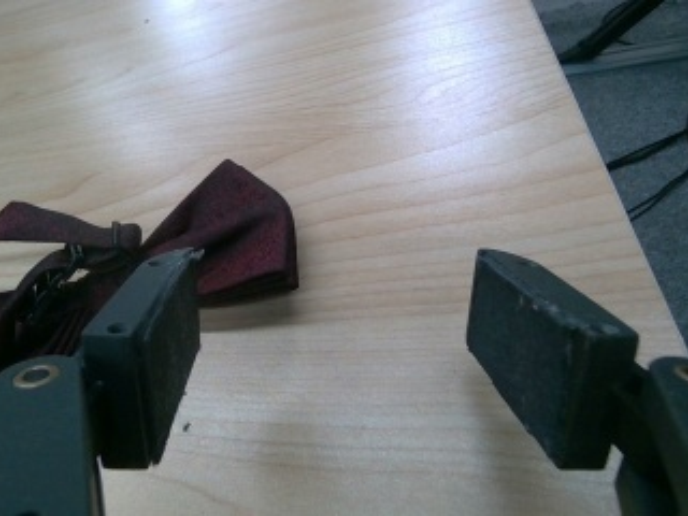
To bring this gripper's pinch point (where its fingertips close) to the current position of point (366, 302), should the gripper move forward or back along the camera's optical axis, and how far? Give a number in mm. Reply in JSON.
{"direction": "forward", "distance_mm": 26}

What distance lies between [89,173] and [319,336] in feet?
0.48

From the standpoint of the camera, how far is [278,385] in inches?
5.00

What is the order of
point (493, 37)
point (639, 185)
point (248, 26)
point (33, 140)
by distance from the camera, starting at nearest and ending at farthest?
1. point (493, 37)
2. point (33, 140)
3. point (248, 26)
4. point (639, 185)

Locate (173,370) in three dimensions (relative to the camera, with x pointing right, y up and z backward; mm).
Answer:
(-30, -20, -80)

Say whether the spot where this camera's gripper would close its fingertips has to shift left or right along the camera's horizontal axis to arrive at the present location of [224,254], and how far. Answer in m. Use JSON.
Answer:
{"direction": "left", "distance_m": 0.033}

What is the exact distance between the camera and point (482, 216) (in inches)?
5.90

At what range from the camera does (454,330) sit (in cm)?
12.9

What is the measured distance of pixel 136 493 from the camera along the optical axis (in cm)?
11.5

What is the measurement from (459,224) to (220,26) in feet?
0.68

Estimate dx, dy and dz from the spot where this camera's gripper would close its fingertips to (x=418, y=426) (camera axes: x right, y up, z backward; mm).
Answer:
(20, -34, -3)

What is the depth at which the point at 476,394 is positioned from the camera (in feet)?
0.39

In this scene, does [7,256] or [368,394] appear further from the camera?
[7,256]

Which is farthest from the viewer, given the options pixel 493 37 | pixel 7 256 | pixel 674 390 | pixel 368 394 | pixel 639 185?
pixel 639 185

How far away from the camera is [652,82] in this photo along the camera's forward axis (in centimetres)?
118.0

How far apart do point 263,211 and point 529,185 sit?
0.08 meters

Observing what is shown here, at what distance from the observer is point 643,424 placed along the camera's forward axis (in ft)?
0.22

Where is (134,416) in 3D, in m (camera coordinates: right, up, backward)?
(-0.032, -0.024, -0.067)

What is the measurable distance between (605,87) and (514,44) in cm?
120.4

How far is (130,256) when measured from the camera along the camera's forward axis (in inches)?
5.85

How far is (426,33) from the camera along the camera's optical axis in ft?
0.72

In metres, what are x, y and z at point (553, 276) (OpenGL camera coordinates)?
(0.037, -0.003, -0.088)

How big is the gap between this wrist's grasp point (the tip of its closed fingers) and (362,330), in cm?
2.6

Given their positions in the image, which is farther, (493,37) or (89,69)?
(89,69)

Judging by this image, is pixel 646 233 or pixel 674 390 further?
pixel 646 233

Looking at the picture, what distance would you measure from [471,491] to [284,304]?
0.231 ft

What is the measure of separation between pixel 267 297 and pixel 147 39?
0.744 feet
